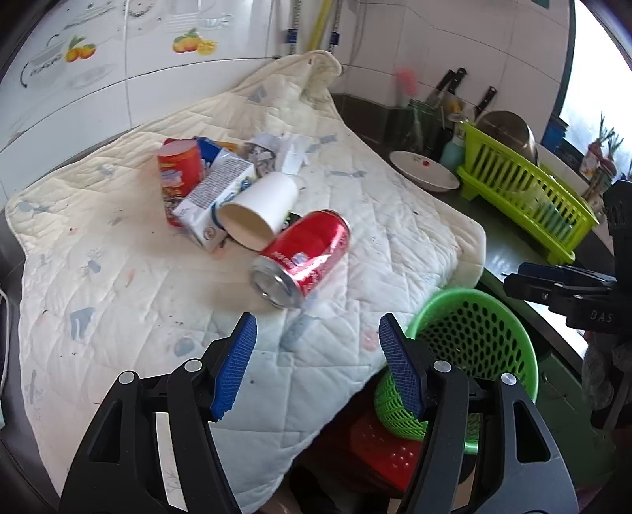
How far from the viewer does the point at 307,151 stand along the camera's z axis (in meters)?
0.493

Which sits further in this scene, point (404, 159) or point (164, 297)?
point (404, 159)

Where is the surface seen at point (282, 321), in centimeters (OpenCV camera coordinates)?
(-3.6, 6.7, 23.9)

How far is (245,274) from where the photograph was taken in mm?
273

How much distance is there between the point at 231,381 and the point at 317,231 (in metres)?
0.187

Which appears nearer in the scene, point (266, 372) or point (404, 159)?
point (266, 372)

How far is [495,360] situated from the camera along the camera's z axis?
343 millimetres

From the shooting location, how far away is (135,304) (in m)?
0.217

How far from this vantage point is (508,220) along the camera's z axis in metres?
0.500

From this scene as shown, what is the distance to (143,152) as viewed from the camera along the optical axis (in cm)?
34.6

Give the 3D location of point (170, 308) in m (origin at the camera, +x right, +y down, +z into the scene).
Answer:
(-0.159, 0.058, 0.225)

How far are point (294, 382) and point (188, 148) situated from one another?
11.15 inches

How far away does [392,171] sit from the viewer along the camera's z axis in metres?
0.491

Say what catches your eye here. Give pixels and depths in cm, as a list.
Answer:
- red soda can [303, 259]: 22.3 cm
- white quilted mat [395, 237]: 35.2 cm

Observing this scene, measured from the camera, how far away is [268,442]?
0.157 m

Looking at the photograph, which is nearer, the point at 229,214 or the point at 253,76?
the point at 229,214

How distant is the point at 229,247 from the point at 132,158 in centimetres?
29.8

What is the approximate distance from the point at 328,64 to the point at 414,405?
53.9cm
